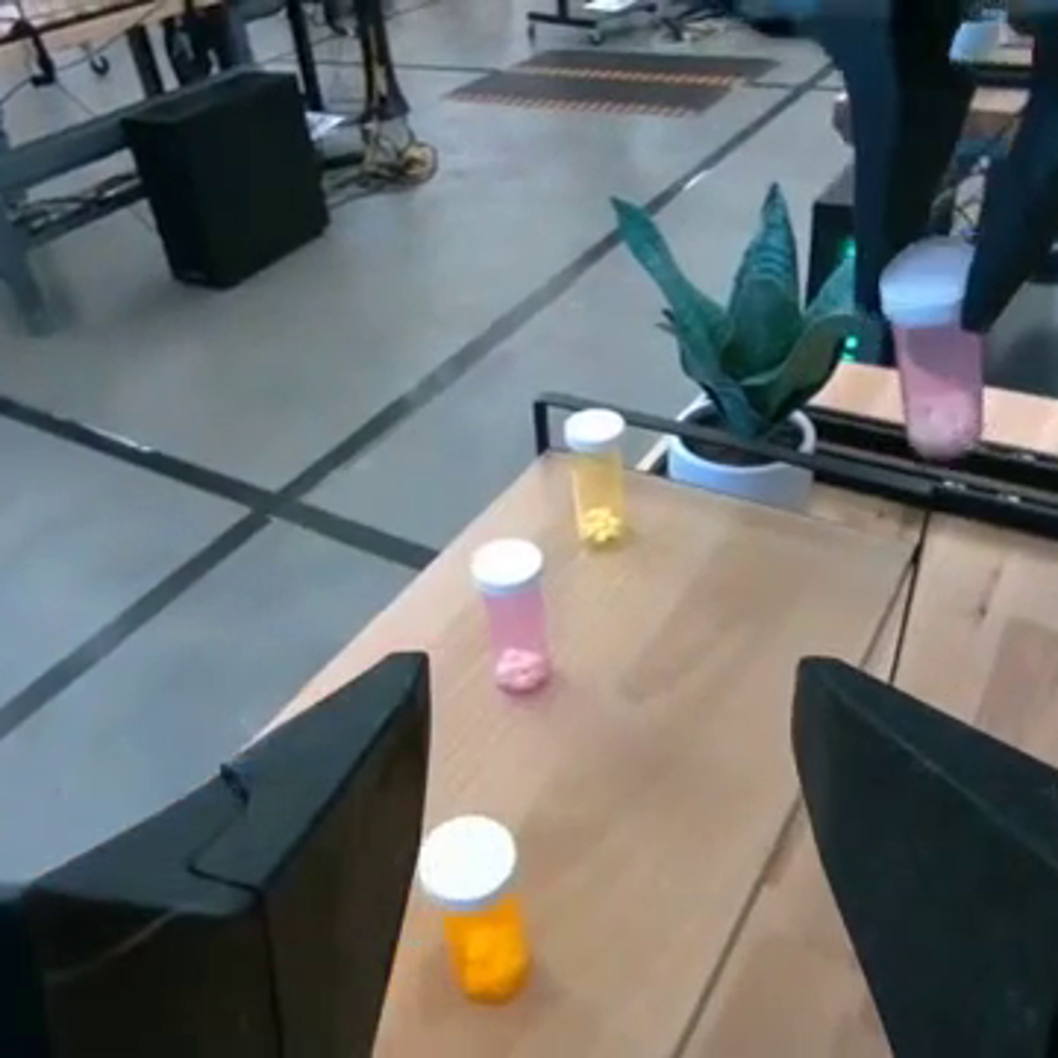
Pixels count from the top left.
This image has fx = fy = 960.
If you pan a magnifier downward starting at the photo's top edge, which of the yellow bottle near (468, 850) or the potted plant near (762, 342) does it pass over first?

the potted plant

Suppose a coordinate system puts the potted plant near (762, 342) at a higher x than the pink medicine bottle near (509, 562). Toward which image side, right or left, does x increase?

right

Which of the yellow bottle near (468, 850) or the potted plant near (762, 342) survives longer if the picture is cropped upward from its bottom?

the potted plant

Tap the yellow bottle near (468, 850) on its left side, camera view. Does the yellow bottle near (468, 850) end up closer or farther, relative to the potted plant near (762, 342)?

closer

If the potted plant near (762, 342) were picked up and set down right beside the yellow bottle near (468, 850), would it have moved mostly away from the camera or toward the camera?

toward the camera

